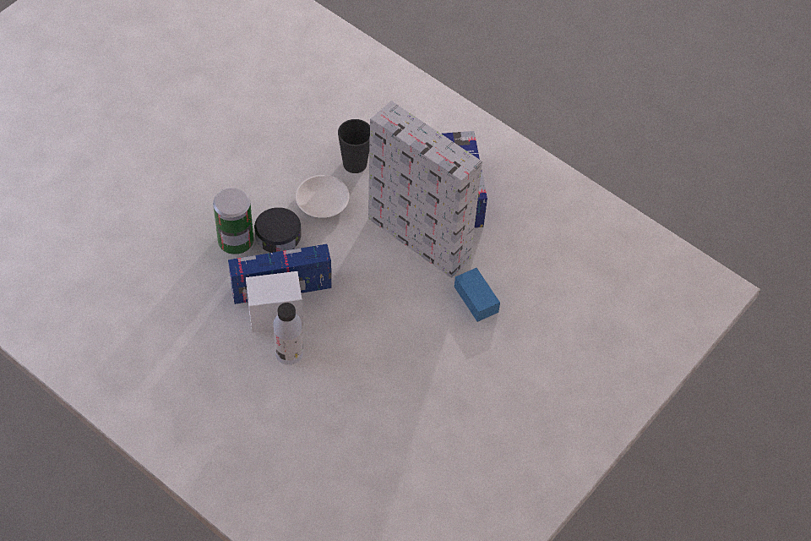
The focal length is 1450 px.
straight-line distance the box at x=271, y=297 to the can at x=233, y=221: 17 cm
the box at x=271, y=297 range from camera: 250 cm
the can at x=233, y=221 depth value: 257 cm
